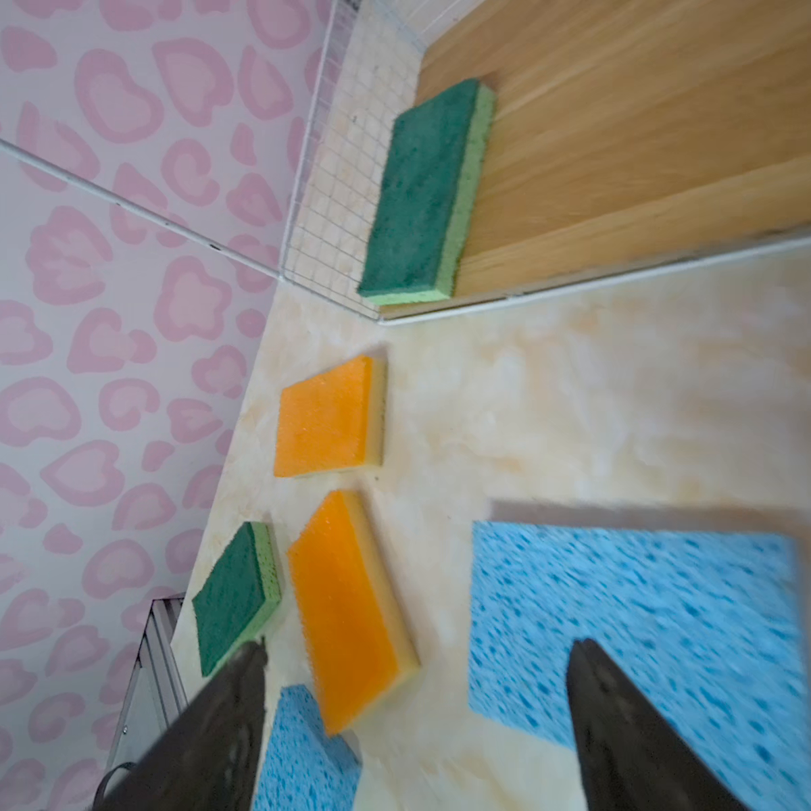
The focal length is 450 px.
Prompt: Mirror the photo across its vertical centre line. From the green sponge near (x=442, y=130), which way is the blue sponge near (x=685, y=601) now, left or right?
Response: left

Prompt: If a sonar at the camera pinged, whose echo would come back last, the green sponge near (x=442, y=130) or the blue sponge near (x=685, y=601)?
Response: the green sponge

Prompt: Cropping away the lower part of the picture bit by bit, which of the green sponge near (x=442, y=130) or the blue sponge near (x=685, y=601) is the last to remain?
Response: the green sponge

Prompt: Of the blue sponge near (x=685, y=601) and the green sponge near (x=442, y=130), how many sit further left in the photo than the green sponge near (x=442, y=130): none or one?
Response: none

